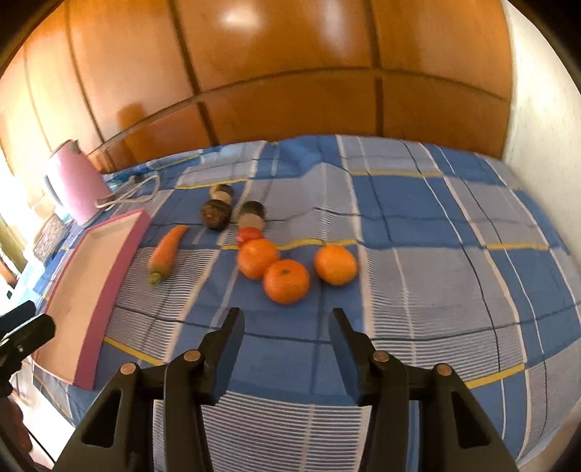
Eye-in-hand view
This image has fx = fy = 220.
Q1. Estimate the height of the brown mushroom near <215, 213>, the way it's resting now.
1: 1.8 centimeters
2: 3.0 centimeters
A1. 2: 3.0 centimeters

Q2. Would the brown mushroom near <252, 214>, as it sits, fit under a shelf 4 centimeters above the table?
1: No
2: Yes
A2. 2: Yes

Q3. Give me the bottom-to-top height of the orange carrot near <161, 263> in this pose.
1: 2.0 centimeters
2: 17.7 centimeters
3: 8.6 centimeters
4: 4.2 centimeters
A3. 1: 2.0 centimeters

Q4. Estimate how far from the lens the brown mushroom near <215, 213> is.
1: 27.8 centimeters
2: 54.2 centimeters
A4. 1: 27.8 centimeters

